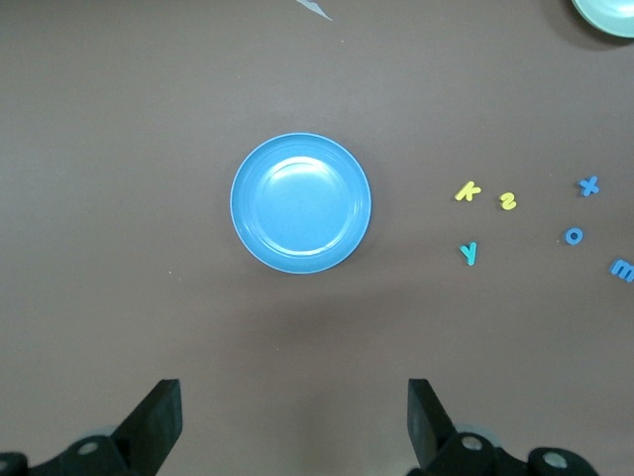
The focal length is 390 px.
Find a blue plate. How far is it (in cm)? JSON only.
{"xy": [300, 190], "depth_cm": 55.4}
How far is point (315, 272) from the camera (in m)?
0.553
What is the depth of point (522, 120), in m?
0.542
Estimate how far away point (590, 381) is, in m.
0.608
